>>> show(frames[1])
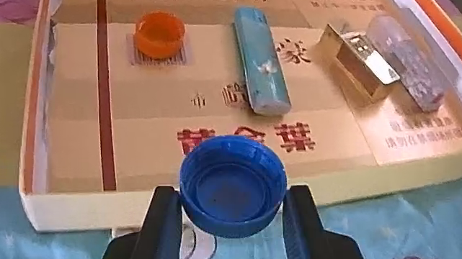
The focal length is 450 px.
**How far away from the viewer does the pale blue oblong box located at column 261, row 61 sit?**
It's roughly 0.265 m from the lens.

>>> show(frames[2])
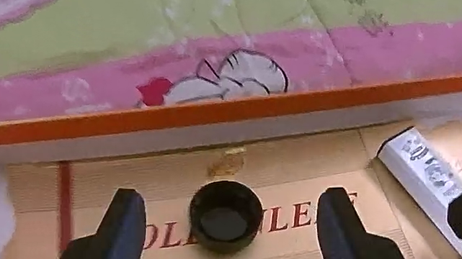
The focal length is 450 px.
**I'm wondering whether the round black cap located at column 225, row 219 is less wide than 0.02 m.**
no

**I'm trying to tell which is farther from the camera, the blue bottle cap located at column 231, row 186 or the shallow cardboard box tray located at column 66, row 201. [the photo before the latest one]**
The shallow cardboard box tray is further away.

